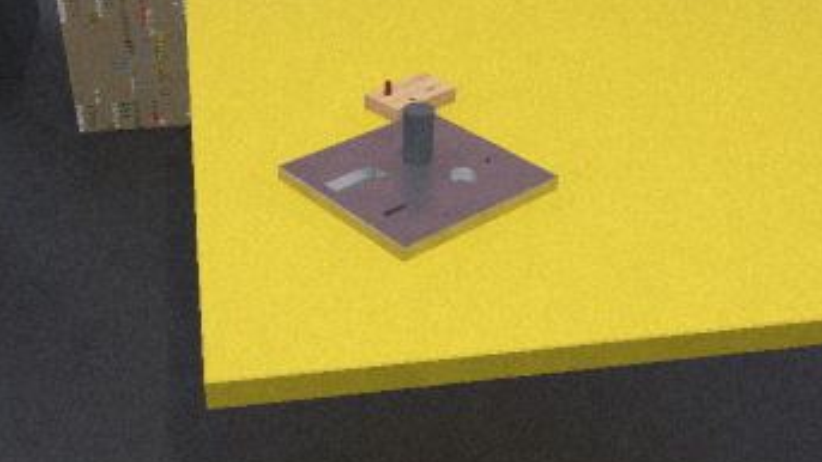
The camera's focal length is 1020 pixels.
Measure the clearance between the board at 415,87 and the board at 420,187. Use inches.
0.6
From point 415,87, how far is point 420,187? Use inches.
8.7
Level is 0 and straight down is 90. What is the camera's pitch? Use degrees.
33
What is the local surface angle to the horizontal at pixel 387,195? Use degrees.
0
